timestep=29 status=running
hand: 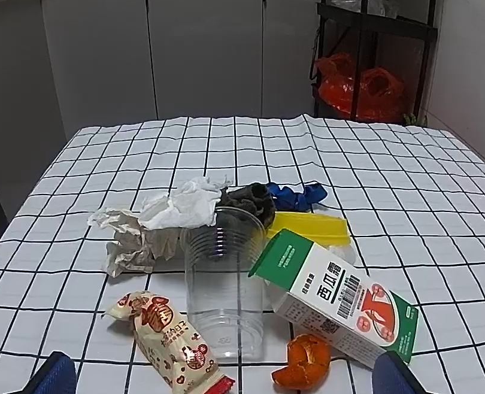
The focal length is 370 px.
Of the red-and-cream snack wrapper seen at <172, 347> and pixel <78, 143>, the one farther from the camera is pixel <78, 143>.
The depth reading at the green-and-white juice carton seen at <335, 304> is 8.9 inches.
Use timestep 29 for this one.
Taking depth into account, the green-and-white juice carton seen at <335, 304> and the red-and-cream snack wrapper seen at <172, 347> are 4.2 inches apart.
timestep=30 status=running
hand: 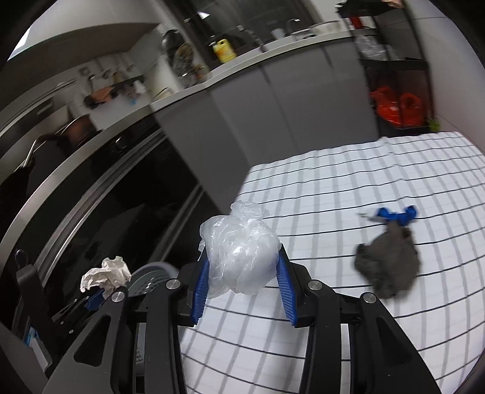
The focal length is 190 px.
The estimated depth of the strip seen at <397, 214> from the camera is 7.6 inches.
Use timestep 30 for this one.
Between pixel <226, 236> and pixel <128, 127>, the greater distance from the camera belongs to pixel <128, 127>.
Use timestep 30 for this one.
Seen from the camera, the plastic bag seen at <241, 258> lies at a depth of 4.5 inches.
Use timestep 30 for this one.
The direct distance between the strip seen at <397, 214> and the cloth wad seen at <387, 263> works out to 3.4 inches.
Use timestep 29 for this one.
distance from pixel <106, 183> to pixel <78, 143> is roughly 6.4 inches
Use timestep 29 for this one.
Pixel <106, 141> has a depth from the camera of 21.7 inches.
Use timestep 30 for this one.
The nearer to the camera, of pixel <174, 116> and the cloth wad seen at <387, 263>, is the cloth wad seen at <387, 263>.
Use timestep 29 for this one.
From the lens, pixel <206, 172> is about 18.2 inches away.
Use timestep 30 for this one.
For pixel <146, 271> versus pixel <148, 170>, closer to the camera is pixel <146, 271>.
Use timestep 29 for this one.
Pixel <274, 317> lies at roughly 10.6 inches from the camera.
